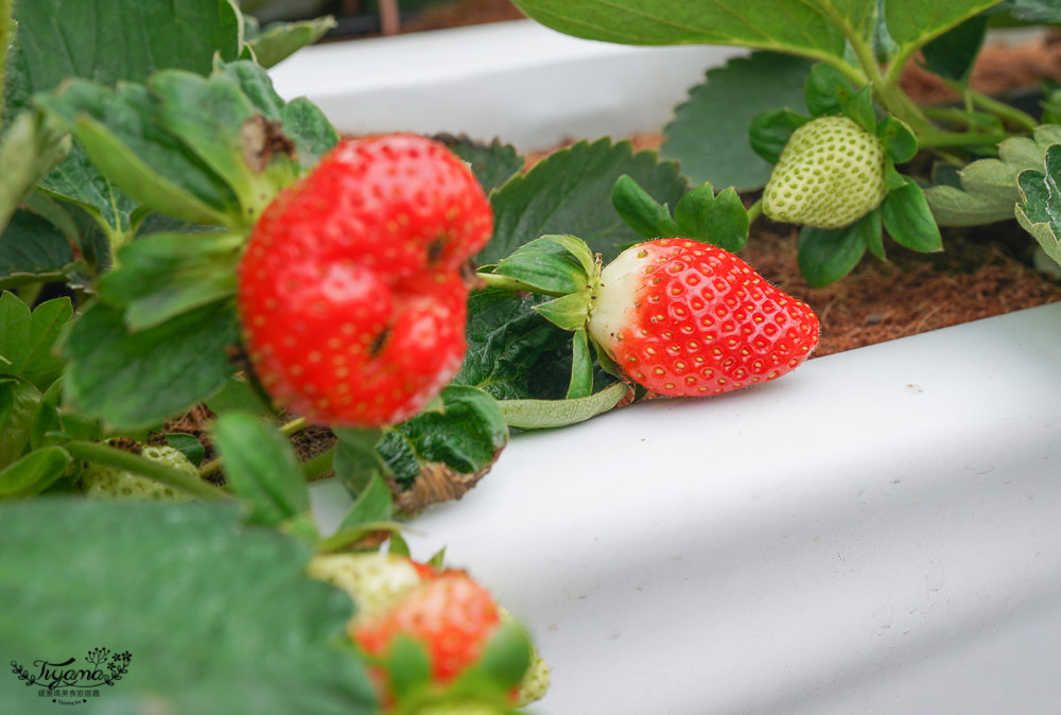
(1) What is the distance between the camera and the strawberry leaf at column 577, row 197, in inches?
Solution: I'd estimate 10.0 in.
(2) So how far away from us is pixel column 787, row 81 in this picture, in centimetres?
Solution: I'd estimate 29.9 cm.
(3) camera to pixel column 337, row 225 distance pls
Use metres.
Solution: Roughly 0.149 m.
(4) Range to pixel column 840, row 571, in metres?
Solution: Roughly 0.200 m from the viewpoint.
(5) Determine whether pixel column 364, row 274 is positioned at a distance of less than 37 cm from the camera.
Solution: yes
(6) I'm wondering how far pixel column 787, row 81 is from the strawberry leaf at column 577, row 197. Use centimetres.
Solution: Straight line: 7.5 cm.
